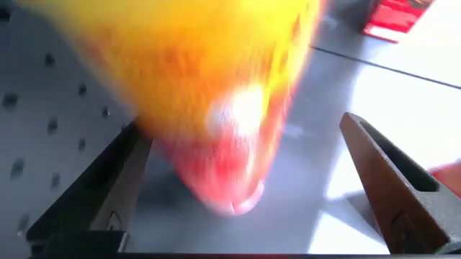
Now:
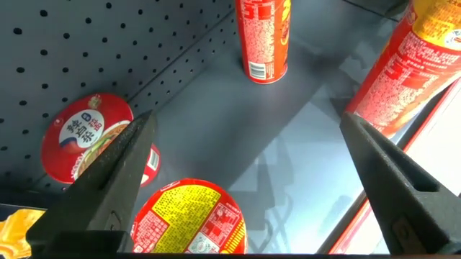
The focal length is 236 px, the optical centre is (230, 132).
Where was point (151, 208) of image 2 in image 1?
out of view
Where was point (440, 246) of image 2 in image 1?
on the gripper
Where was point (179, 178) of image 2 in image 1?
out of view
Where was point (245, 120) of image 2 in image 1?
out of view
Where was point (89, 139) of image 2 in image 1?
out of view
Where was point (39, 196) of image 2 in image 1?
out of view
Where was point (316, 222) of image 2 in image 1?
out of view
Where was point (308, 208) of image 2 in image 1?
out of view
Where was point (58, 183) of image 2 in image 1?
out of view
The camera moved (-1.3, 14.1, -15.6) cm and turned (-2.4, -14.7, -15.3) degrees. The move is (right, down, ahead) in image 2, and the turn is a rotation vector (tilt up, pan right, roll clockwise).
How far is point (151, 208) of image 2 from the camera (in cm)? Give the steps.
Same point in image 1: out of view, so can't triangulate
Depth by eye ≈ 19.5 cm
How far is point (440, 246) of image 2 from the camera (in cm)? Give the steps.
Same point in image 1: it moves with the camera, so can't triangulate
Depth by eye ≈ 6.4 cm
